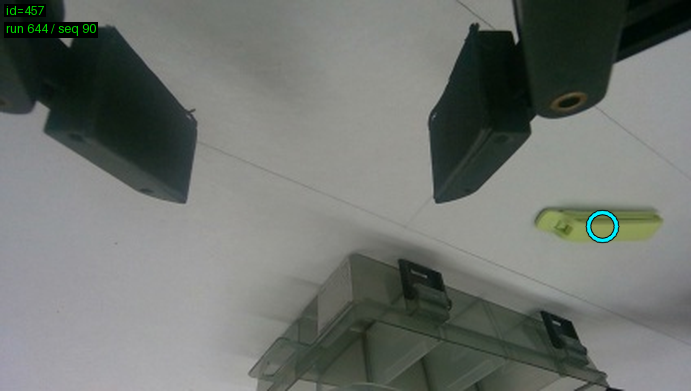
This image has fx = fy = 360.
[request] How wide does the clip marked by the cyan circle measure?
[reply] 1.7 centimetres
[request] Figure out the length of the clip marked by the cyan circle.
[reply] 6.4 centimetres
